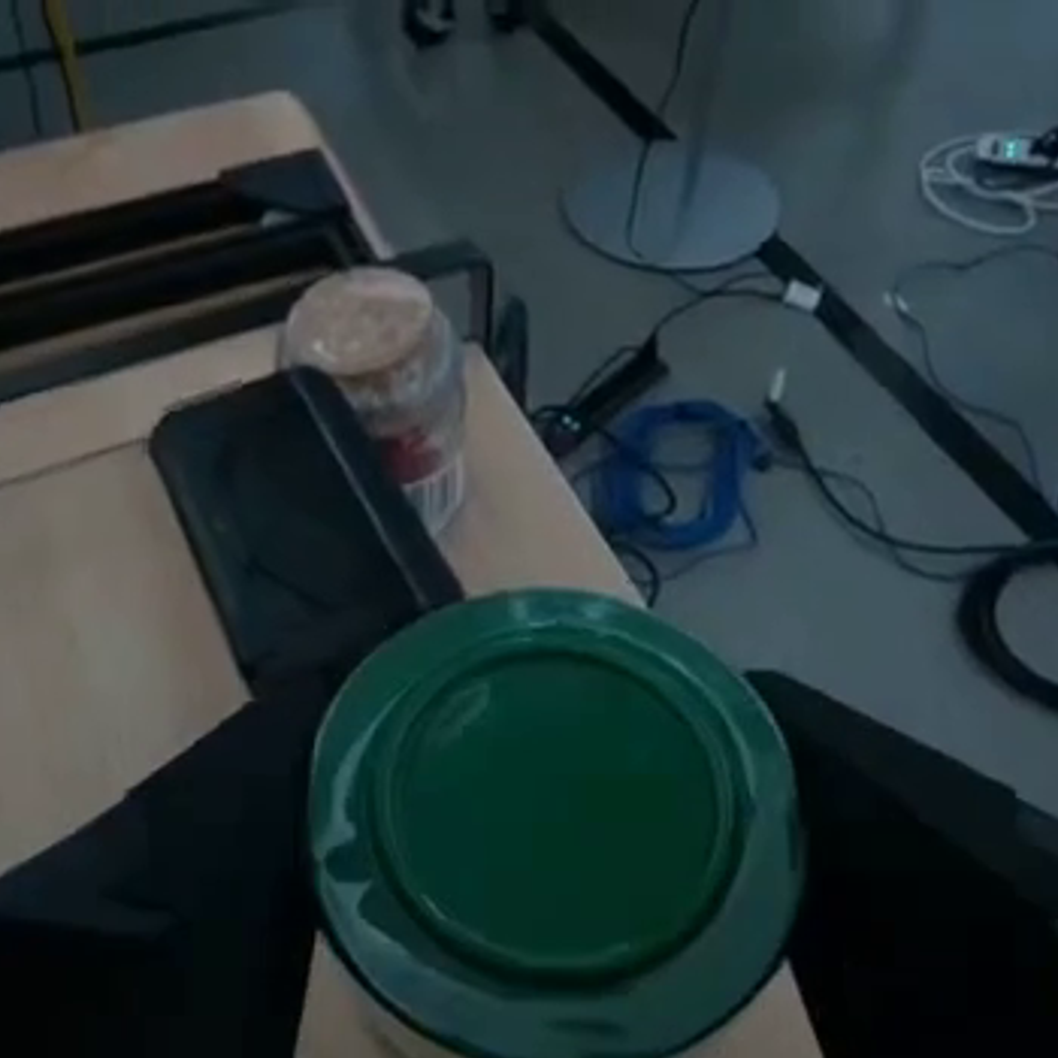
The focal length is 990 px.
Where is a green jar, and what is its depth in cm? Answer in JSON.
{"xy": [548, 817], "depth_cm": 8.4}
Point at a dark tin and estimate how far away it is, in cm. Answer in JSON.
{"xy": [300, 545], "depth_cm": 13.9}
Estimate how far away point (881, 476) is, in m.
1.427
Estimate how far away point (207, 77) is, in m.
2.171
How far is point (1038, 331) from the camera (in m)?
1.603
